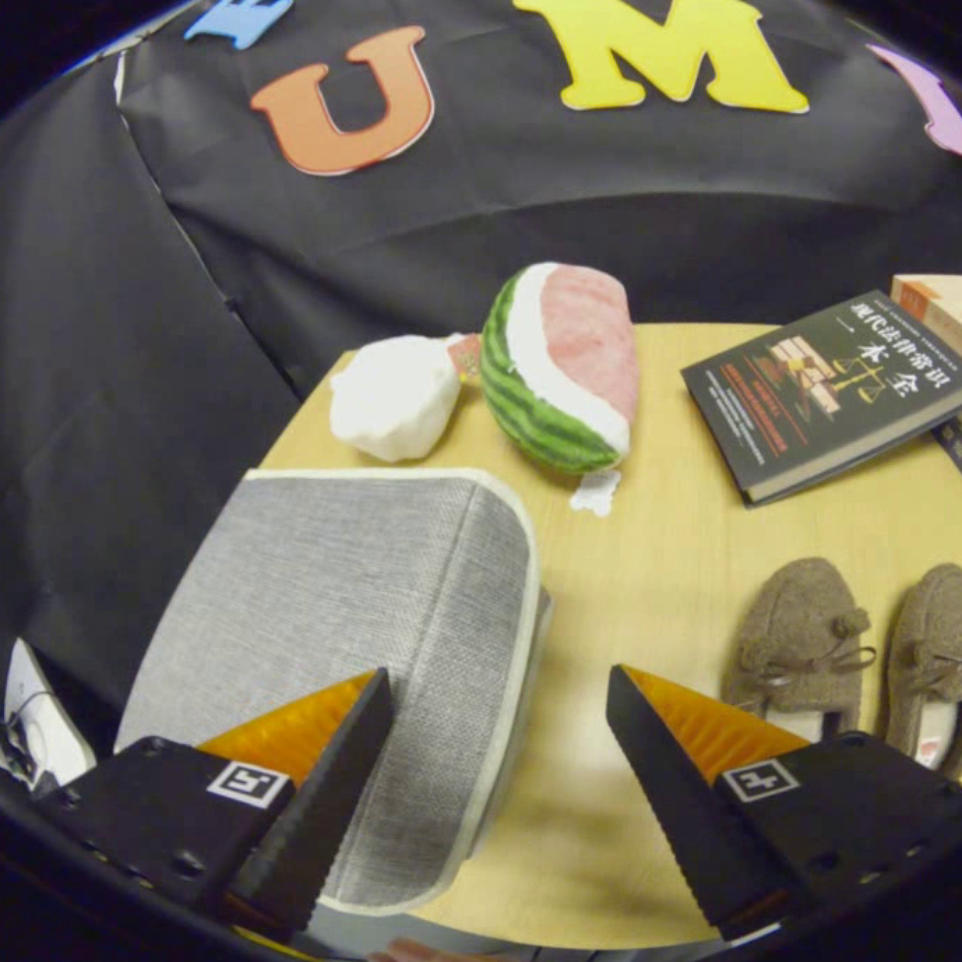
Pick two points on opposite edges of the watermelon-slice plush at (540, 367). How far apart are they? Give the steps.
Real span ≈ 13.9 cm
Edges: (481, 367), (637, 367)
Span in pixels = 637 − 481 = 156 px
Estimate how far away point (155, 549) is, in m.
0.745
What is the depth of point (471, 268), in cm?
64.1
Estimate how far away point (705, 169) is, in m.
0.415
